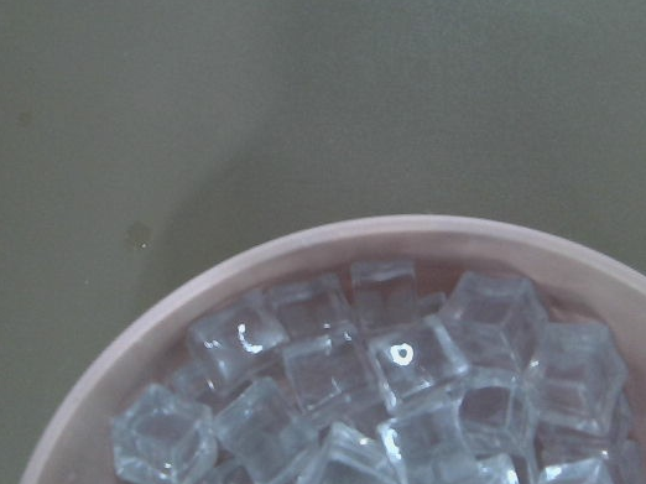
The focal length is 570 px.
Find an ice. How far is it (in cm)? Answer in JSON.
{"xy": [165, 443], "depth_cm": 17.0}
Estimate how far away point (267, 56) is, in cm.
23.1
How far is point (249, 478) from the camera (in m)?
0.17
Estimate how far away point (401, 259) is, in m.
0.17
